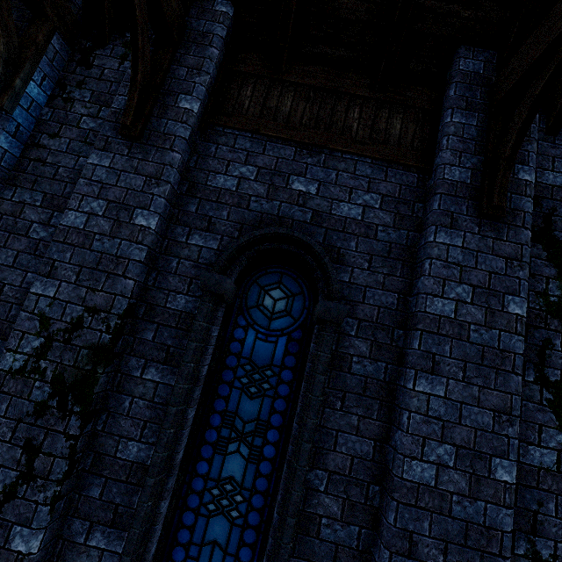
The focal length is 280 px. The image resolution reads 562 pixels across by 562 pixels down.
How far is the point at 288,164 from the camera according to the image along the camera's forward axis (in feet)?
11.2

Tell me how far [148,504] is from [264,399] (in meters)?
1.38

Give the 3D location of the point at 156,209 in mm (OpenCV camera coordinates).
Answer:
(-1326, -764, 2998)

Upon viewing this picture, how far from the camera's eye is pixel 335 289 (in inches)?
110

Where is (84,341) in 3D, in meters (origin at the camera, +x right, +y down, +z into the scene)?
(-1.88, 0.58, 2.69)

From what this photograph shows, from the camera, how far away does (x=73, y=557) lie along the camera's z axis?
8.41 feet

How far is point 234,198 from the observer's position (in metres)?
3.32

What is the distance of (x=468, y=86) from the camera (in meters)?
3.30

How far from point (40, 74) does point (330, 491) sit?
5764 millimetres

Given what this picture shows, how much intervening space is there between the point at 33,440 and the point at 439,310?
3933mm

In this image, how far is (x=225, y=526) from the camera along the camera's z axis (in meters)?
3.00

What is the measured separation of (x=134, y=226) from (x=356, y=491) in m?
3.42

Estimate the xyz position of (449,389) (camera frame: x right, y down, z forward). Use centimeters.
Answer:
(155, 100, 259)

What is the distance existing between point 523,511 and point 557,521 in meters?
0.31

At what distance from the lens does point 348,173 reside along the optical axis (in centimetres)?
338

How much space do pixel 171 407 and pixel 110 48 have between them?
4644 millimetres

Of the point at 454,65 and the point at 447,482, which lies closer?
the point at 447,482

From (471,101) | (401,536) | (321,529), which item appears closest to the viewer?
(401,536)

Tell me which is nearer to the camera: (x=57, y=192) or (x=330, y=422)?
(x=330, y=422)

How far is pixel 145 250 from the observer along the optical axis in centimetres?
292

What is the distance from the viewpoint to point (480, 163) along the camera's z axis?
309cm

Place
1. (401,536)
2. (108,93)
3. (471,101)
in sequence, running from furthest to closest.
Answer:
(108,93) → (471,101) → (401,536)

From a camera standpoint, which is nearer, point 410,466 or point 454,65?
point 410,466
